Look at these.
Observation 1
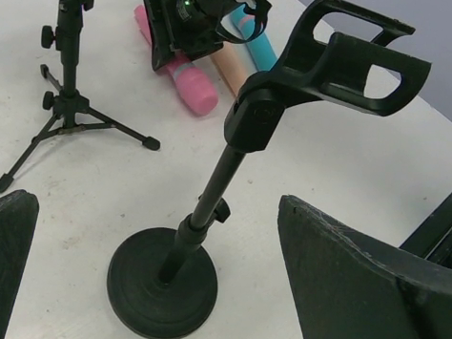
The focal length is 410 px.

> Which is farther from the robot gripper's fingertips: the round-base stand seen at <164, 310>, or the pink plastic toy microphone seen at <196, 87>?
pink plastic toy microphone
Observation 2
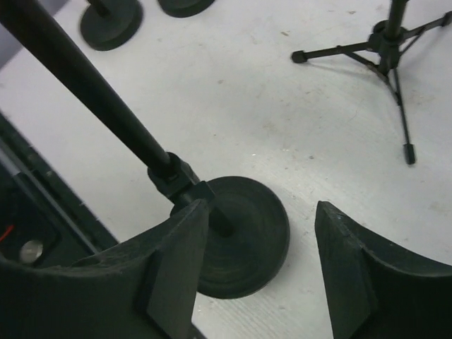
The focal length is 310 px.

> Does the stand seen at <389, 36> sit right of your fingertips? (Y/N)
Y
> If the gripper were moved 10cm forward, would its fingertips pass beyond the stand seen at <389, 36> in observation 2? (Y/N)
N
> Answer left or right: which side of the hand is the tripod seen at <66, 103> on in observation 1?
left
